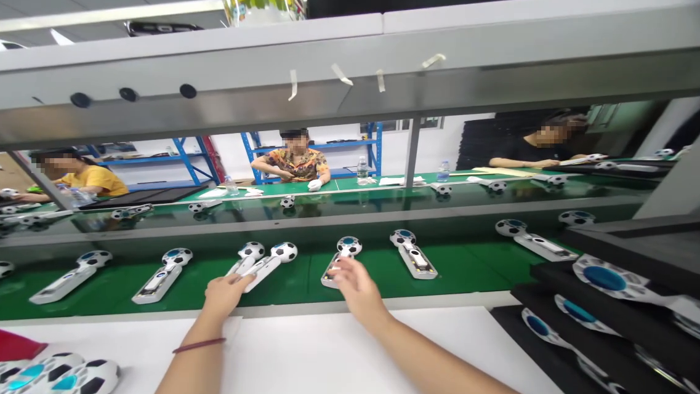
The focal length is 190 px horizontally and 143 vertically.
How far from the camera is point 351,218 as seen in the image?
90.0cm

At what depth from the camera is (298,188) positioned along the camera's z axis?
130.5 cm

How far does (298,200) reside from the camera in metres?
1.540

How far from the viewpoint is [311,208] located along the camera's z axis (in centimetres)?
167.6

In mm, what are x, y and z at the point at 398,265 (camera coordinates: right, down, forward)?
(114, 222, 482)

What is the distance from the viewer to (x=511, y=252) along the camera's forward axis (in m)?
0.553

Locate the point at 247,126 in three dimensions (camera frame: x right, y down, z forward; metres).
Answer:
(-0.886, -0.812, 1.594)

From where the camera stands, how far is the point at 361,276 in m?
0.308

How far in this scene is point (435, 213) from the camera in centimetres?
81.6

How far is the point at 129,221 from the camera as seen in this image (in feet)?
2.886

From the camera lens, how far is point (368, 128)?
135.36 inches
